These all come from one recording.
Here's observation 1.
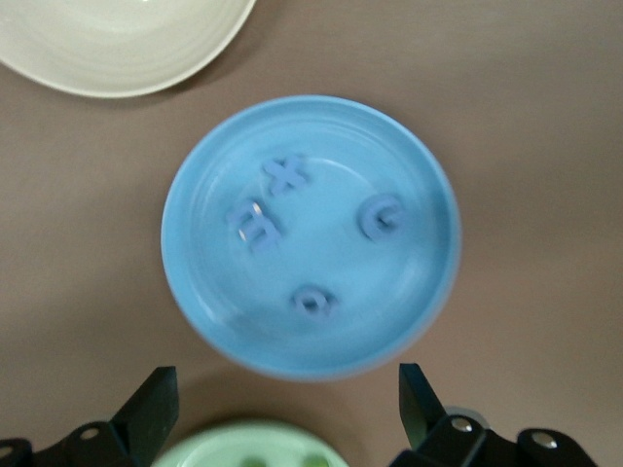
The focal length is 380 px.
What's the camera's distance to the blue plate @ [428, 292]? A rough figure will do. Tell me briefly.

About 27 centimeters from the camera.

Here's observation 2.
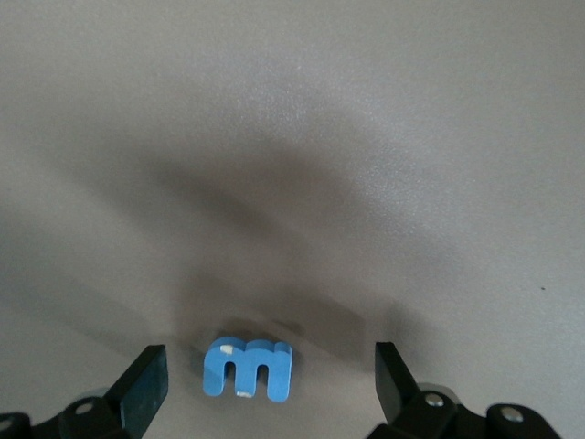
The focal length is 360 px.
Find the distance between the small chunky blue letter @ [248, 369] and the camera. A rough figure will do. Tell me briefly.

About 14 centimeters.

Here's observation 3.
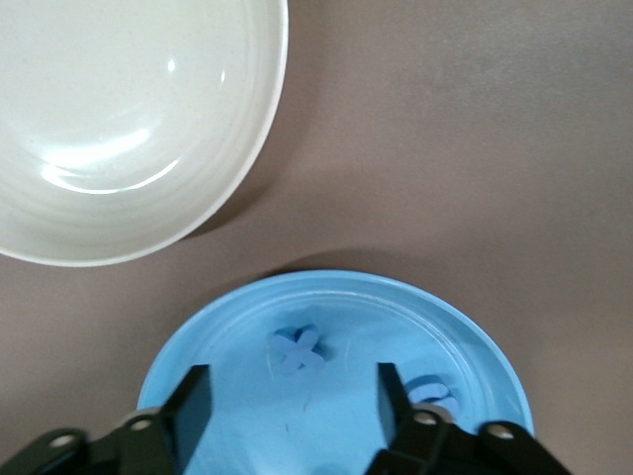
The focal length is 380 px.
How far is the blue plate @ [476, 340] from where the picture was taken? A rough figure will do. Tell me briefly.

About 18 centimeters from the camera.

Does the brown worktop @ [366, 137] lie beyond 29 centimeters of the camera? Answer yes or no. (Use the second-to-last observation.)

no

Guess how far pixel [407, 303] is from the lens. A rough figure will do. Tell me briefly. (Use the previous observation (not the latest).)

The camera is 15 centimeters from pixel [407, 303].

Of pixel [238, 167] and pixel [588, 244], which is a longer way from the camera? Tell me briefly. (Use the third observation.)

The farther one is pixel [588, 244].

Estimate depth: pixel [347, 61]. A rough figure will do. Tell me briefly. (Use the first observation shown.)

It's 25 centimeters away.

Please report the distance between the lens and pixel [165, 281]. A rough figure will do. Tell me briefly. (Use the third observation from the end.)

Looks like 29 centimeters.

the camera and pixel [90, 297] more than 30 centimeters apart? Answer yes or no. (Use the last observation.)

no

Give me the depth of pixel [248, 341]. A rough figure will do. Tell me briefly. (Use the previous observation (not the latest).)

15 centimeters, roughly.

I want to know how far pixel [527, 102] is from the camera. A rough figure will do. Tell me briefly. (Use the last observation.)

Approximately 17 centimeters.

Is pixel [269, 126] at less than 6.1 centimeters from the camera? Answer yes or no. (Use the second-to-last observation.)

no

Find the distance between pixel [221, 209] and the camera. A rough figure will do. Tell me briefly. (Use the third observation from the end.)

27 centimeters from the camera.

